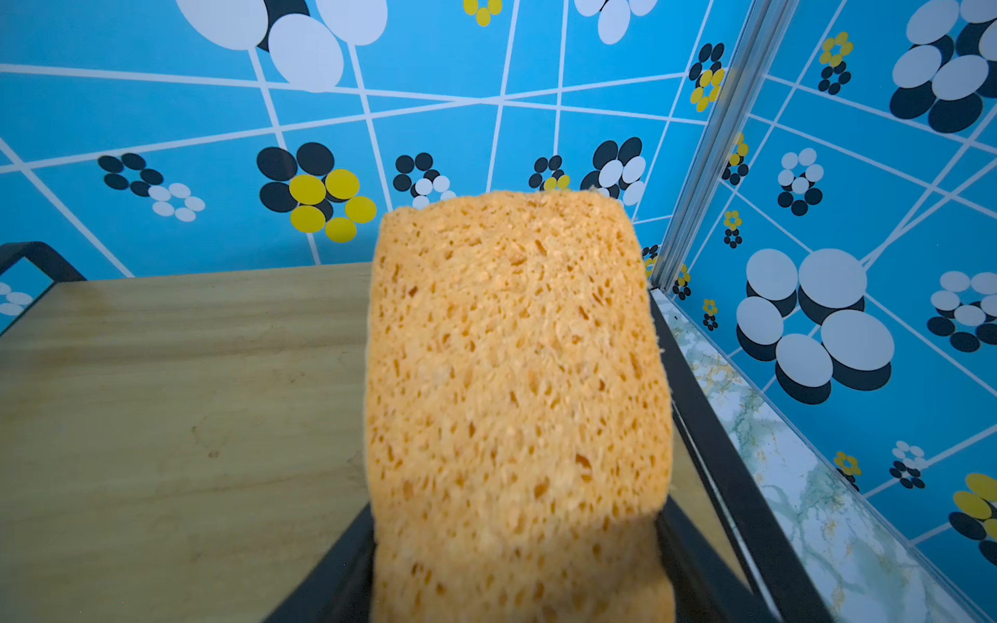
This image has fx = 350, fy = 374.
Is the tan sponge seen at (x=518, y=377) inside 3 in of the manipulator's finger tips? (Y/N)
Y
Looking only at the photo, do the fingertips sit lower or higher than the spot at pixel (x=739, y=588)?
higher
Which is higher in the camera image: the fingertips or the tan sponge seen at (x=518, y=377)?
the tan sponge seen at (x=518, y=377)
